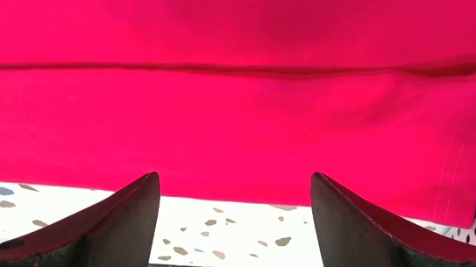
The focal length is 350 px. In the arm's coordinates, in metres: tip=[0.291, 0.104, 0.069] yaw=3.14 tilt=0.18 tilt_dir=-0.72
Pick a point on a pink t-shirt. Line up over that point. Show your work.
Pink t-shirt: pixel (239, 59)
Going straight down, the gripper lands at: (250, 95)
Error right in the image ≈ -0.006 m
Error up in the image ≈ 0.023 m
Image right, in the arm's axes = (cos(yaw), sin(yaw)) = (cos(3.14), sin(3.14)) = (-1.000, 0.002)
Image up, in the arm's axes = (-sin(yaw), cos(yaw)) = (-0.002, -1.000)
Move = error right × image right + error up × image up = -0.006 × (-1.000, 0.002) + 0.023 × (-0.002, -1.000) = (0.006, -0.023) m
Goal = tip + move = (0.291, 0.104) + (0.006, -0.023) = (0.297, 0.081) m
Length of the move = √(0.006² + (-0.023)²) = 0.024 m
Lined up before moving (within 0.02 m)? 0.024 ≥ 0.02, so no
